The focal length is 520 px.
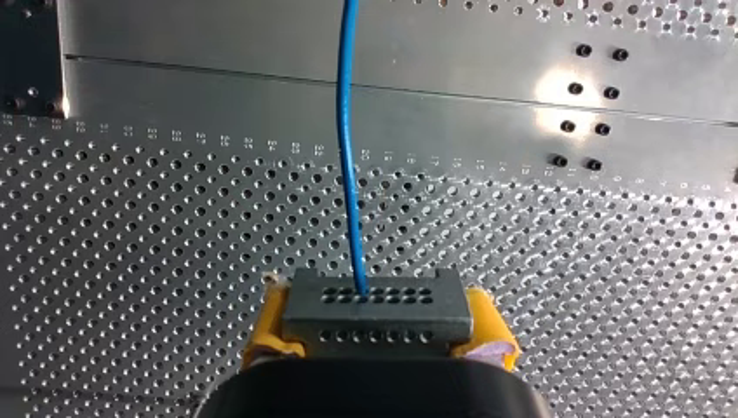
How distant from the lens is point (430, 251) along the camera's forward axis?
477 millimetres

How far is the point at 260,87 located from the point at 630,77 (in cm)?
30.4

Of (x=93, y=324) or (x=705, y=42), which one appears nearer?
(x=705, y=42)

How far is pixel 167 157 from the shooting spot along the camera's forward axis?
448 mm

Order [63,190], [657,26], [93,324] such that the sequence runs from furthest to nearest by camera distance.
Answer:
[93,324] > [63,190] > [657,26]

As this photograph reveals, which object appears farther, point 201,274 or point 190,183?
point 201,274

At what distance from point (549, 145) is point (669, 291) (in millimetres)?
186

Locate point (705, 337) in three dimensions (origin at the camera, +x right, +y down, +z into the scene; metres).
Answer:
(0.323, 0.109, 0.507)

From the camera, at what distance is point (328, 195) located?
1.509 ft

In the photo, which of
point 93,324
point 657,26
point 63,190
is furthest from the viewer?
point 93,324

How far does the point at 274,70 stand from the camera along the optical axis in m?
0.43

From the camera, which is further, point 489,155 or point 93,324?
point 93,324

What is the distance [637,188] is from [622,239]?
0.155 ft

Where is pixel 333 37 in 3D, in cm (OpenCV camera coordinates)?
(-3.0, -14.9, 42.0)

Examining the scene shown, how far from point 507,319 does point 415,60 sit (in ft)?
0.83

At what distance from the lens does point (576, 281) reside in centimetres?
48.8

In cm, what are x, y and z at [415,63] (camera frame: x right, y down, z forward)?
(3.6, -13.0, 42.6)

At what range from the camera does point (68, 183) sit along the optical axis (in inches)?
17.90

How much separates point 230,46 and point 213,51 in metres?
0.01

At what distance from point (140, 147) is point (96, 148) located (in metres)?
0.04

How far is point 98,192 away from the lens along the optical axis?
45.8 centimetres

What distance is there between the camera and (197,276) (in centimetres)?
48.3

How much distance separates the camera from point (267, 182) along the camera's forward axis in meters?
0.46
